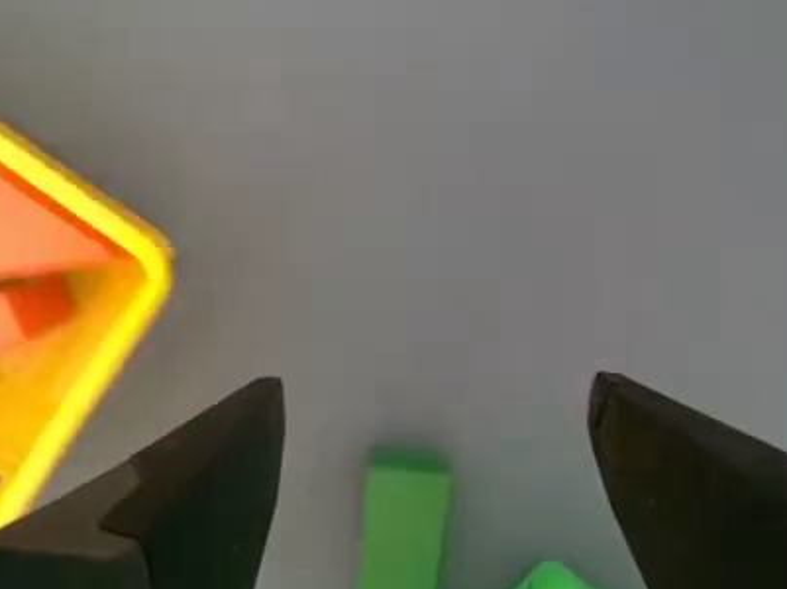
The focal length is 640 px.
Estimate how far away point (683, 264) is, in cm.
19.7
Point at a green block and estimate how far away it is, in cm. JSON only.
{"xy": [407, 474], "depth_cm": 19.1}
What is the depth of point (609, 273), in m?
0.197
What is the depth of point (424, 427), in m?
0.203
